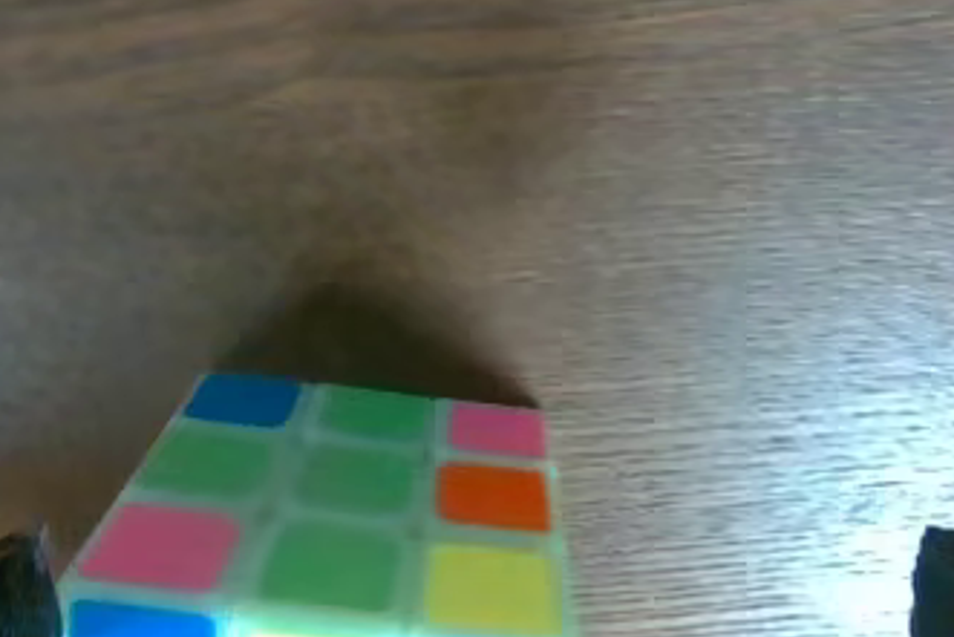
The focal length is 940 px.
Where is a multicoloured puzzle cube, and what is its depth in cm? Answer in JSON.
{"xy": [318, 595], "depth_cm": 10.1}
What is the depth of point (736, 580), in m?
0.161
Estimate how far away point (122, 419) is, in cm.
15.4
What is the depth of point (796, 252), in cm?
14.3
